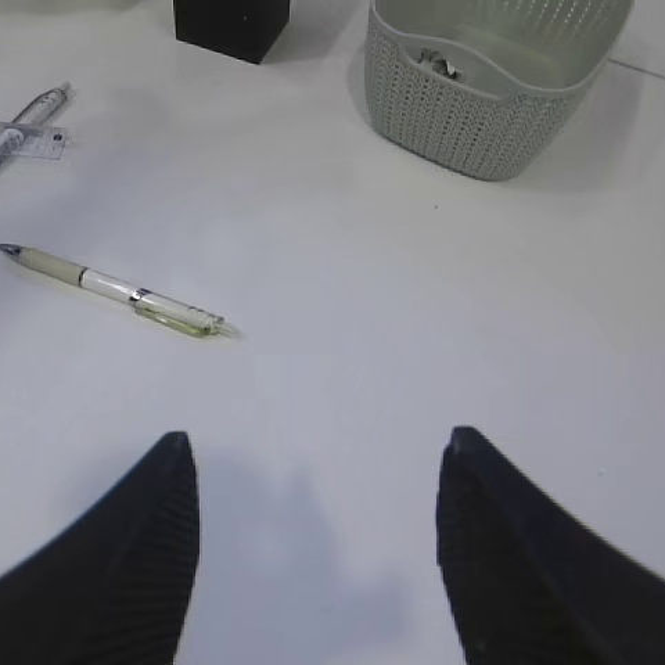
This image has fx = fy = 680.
pre-approach fingertip alignment for the small crumpled paper at (438, 60) (inches) ... right by 3, up by 1
pre-approach fingertip alignment for the basket at (485, 83) (inches) ... right by 4, up by 1
tool tip to the small crumpled paper at (438, 60) along axis (inches) ... 14
gripper advance to level with the basket at (485, 83) (inches) ... 13
